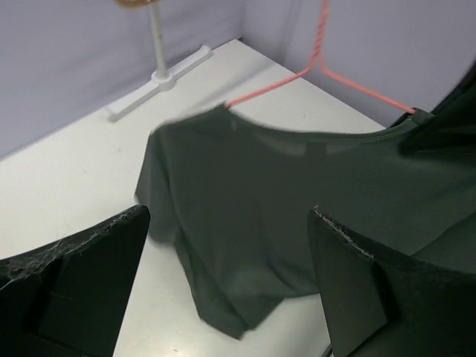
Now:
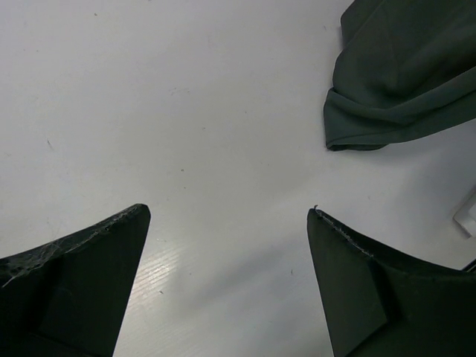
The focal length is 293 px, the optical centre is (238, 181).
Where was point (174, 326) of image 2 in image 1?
out of view
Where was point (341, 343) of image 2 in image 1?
on the gripper
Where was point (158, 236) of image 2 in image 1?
[163, 311]
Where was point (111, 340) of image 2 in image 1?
on the gripper
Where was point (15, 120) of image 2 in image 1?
hidden
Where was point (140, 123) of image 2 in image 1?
hidden
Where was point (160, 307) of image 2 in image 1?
out of view
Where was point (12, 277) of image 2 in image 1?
on the gripper
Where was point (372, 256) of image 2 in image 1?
on the gripper
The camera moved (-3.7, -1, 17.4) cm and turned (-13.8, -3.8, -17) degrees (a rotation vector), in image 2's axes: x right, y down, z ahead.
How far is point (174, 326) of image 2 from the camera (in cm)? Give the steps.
In image 1: out of view, so can't triangulate
Depth: about 30.4 cm
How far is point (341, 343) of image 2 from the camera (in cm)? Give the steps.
In image 1: it moves with the camera, so can't triangulate
Depth: about 10.0 cm
